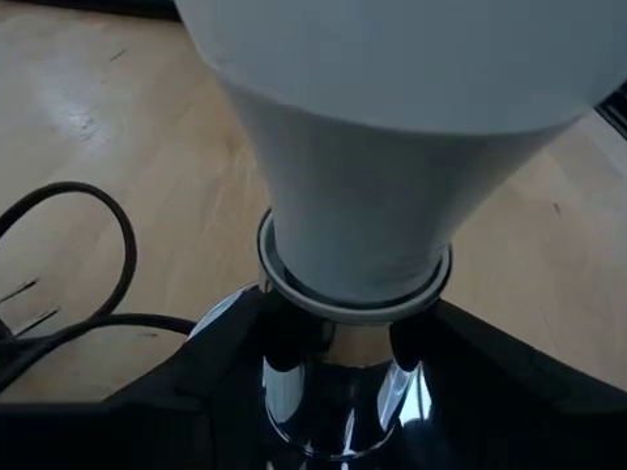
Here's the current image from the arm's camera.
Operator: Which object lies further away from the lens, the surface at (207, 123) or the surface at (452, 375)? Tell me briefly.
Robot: Farther: the surface at (207, 123)
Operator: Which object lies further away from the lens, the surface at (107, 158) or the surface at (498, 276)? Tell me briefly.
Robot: Farther: the surface at (107, 158)
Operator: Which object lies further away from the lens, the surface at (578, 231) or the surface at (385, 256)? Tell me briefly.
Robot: Farther: the surface at (578, 231)
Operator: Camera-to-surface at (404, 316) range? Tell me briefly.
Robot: About 8.4 cm.
